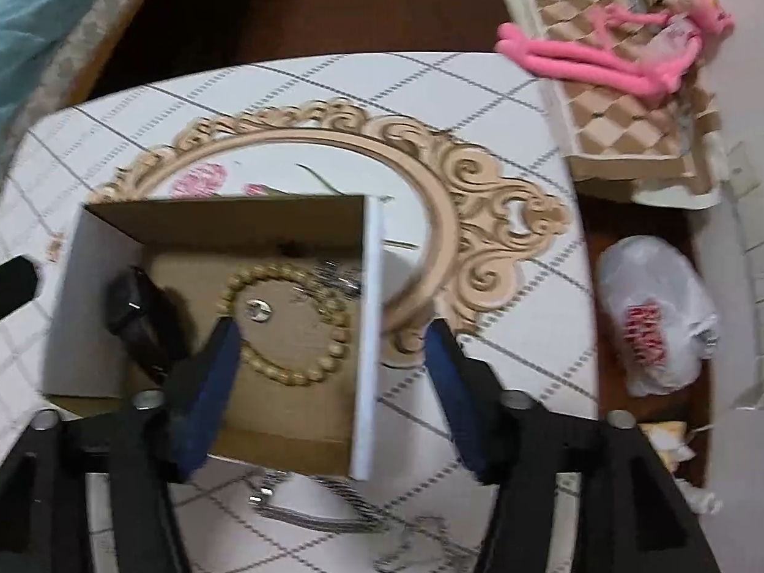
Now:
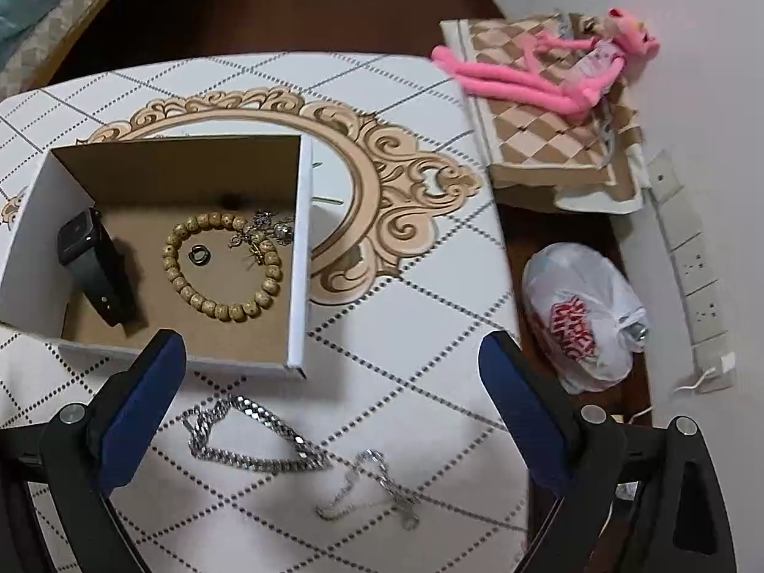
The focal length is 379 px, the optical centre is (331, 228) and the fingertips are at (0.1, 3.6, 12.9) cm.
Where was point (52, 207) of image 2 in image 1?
[96, 263]
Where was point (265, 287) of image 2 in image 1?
[330, 351]
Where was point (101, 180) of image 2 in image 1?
[148, 229]
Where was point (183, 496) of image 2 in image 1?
[245, 546]
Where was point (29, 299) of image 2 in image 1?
[80, 365]
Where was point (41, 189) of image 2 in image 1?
[81, 247]
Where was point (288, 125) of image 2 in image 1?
[351, 148]
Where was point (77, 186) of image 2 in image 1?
[121, 236]
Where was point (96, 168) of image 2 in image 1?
[142, 219]
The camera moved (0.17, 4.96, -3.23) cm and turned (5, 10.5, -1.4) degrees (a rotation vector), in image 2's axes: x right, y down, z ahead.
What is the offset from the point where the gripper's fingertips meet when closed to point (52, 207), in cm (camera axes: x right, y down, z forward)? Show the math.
In image 1: (96, 263)
Lens distortion: too large to triangulate
Depth ≈ 20.3 cm
Right of the camera ≈ -18.7 cm
Down from the camera ≈ -1.4 cm
Offset = (right, down, depth) - fingertips = (-18.7, -1.4, 20.3) - (0.1, 3.6, 12.9) = (-18.8, -5.0, 7.4) cm
Between the fingers? no
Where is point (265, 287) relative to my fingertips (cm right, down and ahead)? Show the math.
In image 1: (330, 351)
Lens distortion: small
Corrected for the turn = (330, 351) rotated by (-5, -10.5, 1.4) degrees = (255, 391)
Parallax in y = 391 - 287 = 104 px
Pixels from centre = 391 - 228 = 163 px
Depth = (focal length * move down - pixels from centre * move ahead) / parallax = (379 * 4.96 - 163 * (-3.23)) / 104 = (1879.84 - (-526.49)) / 104 = 2406.33 / 104 = 23.1 cm
Right of the camera = (x - centre x) * depth / focal length = (265 - 331) * 23.1 / 379 = -4.0 cm
Down from the camera = (y - centre y) * depth / focal length = (287 - 228) * 23.1 / 379 = 3.6 cm
Offset = (right, down, depth) - fingertips = (-4.0, 3.6, 23.1) - (0.1, 3.6, 12.9) = (-4.1, 0.0, 10.2) cm
Between the fingers? no
